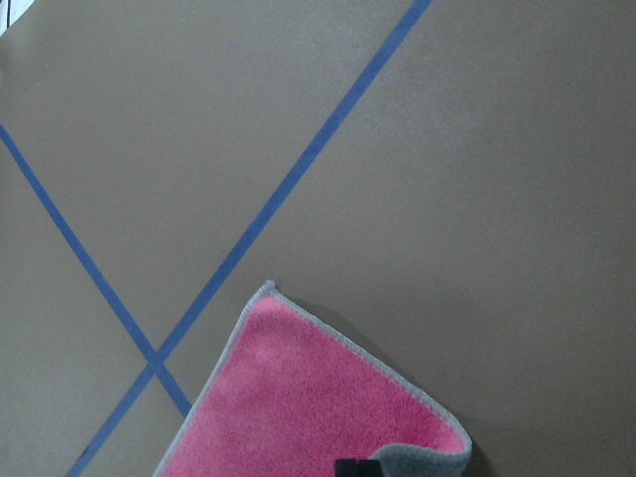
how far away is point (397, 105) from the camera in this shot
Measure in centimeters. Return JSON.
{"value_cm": 27.5}
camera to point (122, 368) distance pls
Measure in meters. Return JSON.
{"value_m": 0.341}
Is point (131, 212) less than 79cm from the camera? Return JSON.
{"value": true}
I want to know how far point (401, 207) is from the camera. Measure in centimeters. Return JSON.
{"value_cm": 26.3}
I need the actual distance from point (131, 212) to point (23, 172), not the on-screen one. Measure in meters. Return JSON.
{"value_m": 0.168}
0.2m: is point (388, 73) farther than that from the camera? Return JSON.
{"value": true}
